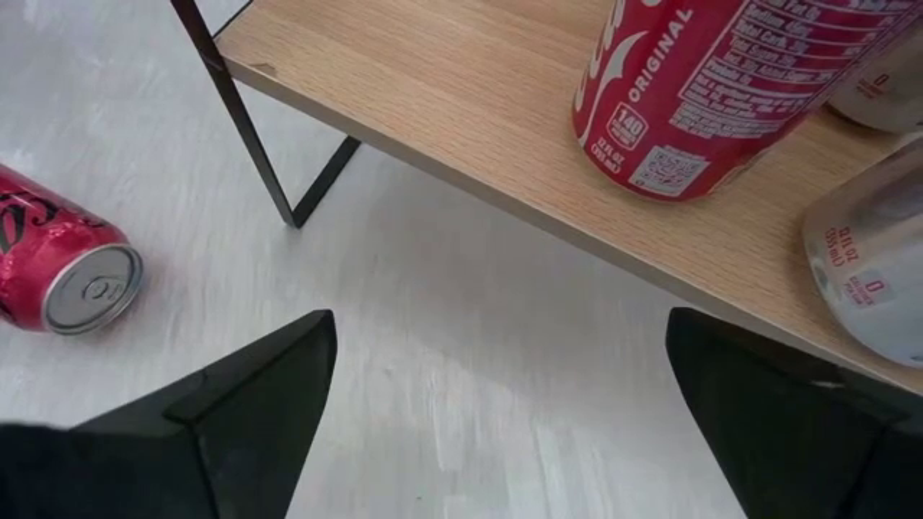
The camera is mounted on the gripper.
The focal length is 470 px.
Which side of the silver can at (863, 222) is its near side to the gripper, left or right, as the camera sees it?
Answer:
Left
Numbering them 1 and 2 from the right in this photo, which gets number 1, the silver can at (863, 222) or the red cola can at (713, 71)?
Answer:
The silver can
Which answer, right or left, is the true side of the gripper where the red cola can at (713, 71) sits in the camera view?
Answer:
Right
Were the photo printed and hung upside down on a wall, which of the silver can at (863, 222) or the red cola can at (713, 71) would be seen nearer the ceiling?
Answer:
The silver can
